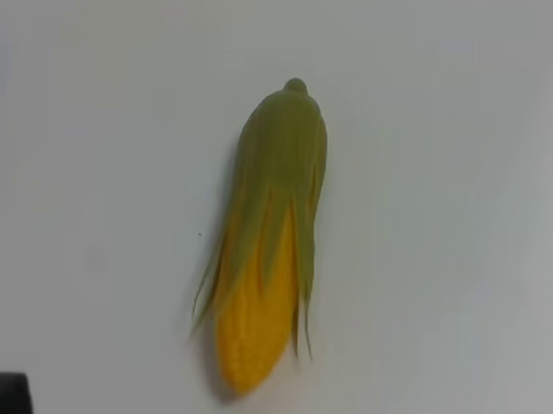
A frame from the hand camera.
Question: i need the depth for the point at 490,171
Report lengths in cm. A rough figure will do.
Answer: Somewhere near 52 cm.

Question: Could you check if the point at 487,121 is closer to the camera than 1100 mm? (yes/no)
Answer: yes

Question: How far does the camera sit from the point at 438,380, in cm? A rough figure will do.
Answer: The camera is 43 cm from the point at 438,380.

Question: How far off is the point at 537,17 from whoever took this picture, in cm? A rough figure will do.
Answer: I'd estimate 60 cm.

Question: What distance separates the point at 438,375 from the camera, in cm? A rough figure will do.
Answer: The point at 438,375 sits about 44 cm away.

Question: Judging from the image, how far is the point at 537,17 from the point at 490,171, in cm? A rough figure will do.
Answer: My estimate is 15 cm.

